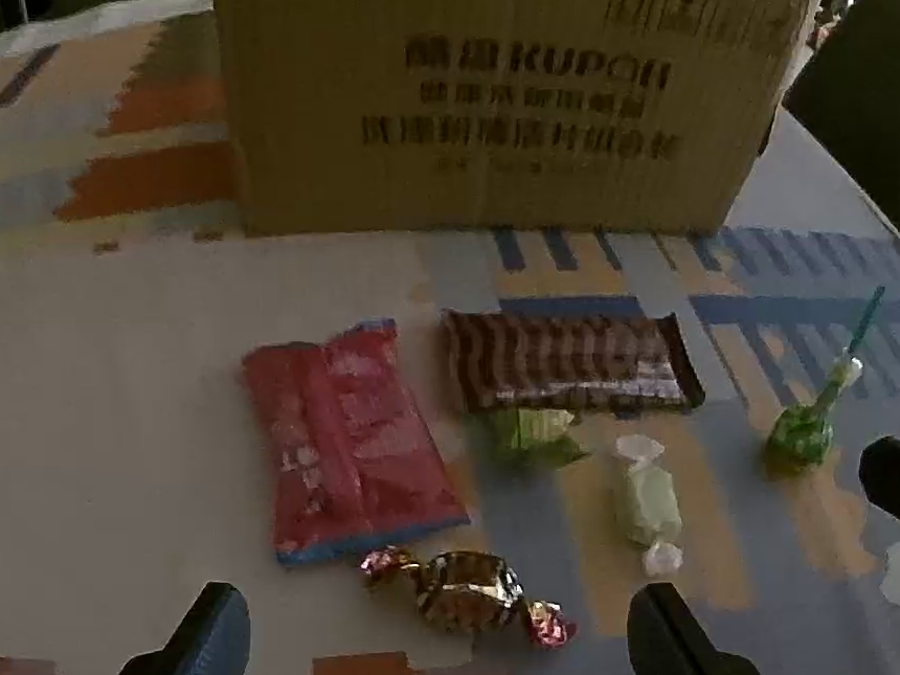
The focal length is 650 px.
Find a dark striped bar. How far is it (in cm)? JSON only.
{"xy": [567, 363], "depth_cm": 22.7}
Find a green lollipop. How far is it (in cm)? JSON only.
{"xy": [807, 424], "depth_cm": 20.2}
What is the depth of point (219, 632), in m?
0.098
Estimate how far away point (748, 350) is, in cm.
25.2
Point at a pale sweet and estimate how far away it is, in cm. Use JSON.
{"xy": [645, 503], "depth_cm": 19.2}
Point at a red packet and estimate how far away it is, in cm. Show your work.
Pixel: (347, 451)
Edges: (269, 460), (425, 422)
Span in pixels = √((425 − 269)² + (460 − 422)²) = 161 px
True span ≈ 5.0 cm
Distance from the camera = focal length × true span / span in pixels = 650 × 5.0 / 161 = 20.2 cm
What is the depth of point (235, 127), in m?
0.219
